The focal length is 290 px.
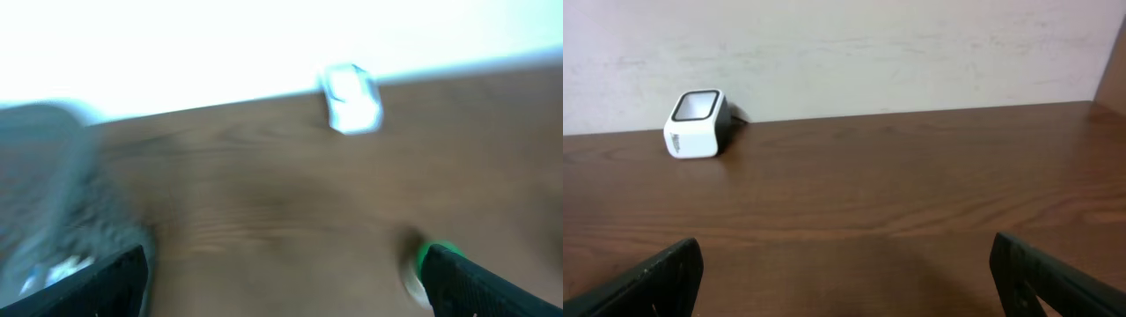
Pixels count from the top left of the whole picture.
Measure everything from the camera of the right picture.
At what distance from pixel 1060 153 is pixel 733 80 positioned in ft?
1.926

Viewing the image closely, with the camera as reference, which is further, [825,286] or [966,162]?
[966,162]

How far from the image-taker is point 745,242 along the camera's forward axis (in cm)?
32.2

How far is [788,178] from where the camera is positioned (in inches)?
16.75

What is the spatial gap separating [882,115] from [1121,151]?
0.388 metres

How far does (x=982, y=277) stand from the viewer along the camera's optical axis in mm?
264

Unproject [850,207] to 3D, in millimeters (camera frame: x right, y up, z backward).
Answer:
(10, -63, -361)

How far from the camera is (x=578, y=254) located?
12.67 inches

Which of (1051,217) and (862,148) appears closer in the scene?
(1051,217)

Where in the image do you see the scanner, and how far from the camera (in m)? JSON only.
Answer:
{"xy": [695, 124], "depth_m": 0.472}

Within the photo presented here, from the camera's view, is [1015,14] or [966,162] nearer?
[966,162]

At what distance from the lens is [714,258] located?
305 millimetres

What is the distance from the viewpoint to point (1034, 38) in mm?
538

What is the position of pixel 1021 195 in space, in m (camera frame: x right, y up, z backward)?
(0.226, -0.048, -0.357)

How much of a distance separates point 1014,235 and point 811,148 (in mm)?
323

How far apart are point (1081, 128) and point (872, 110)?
1.230 ft

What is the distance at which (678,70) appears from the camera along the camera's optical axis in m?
0.557

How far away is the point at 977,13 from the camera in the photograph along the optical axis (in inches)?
20.25
